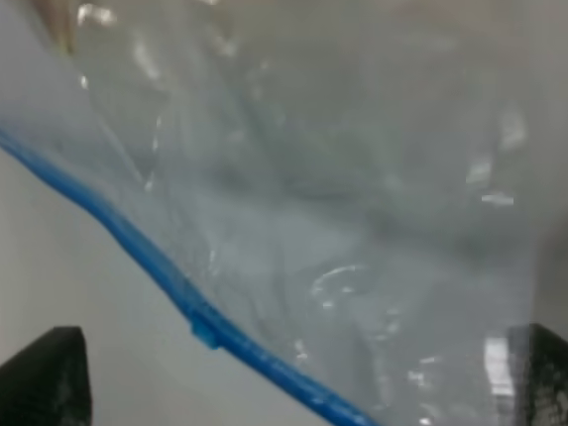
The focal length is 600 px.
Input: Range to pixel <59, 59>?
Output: The camera is separated from pixel <59, 59> by 25.0 cm.
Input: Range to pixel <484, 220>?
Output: The camera is separated from pixel <484, 220> by 13.9 cm.
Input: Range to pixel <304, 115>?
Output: The camera is separated from pixel <304, 115> by 16.7 cm.
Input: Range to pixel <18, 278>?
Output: The camera is separated from pixel <18, 278> by 37.6 cm.
